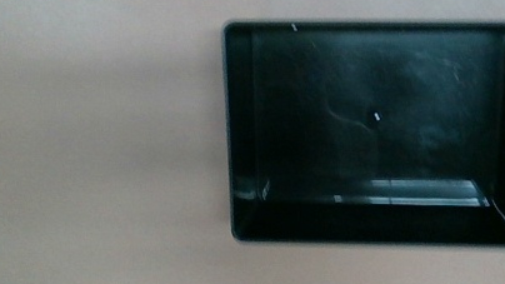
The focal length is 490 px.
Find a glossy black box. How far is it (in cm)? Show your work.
Location: (376, 133)
Edges: (383, 242), (385, 23)
Apparent size = √((385 - 383)² + (242 - 23)²) = 219 px
Real size ≈ 25.6 cm
Depth = focal length · real size / apparent size = 490 · 25.6 / 219 = 57.3 cm
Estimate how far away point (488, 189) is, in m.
0.615
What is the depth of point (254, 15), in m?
0.588
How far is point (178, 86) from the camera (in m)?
0.615
